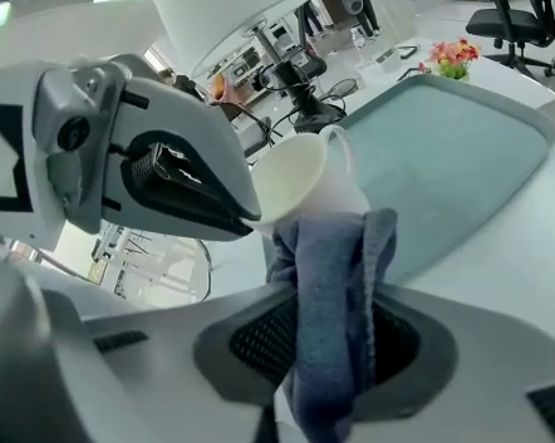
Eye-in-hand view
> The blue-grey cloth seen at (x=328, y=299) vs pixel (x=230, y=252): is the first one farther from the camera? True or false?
false
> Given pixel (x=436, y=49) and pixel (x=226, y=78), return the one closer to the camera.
pixel (x=436, y=49)
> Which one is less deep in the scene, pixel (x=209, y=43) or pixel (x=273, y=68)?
pixel (x=209, y=43)
